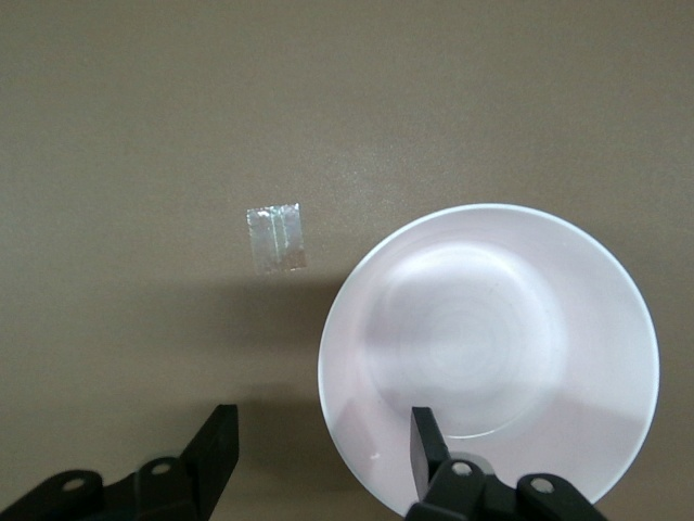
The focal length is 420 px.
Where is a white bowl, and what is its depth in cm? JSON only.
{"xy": [490, 315], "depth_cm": 18.9}
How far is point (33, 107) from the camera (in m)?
0.19
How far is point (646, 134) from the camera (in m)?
0.19
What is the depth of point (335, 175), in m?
0.19
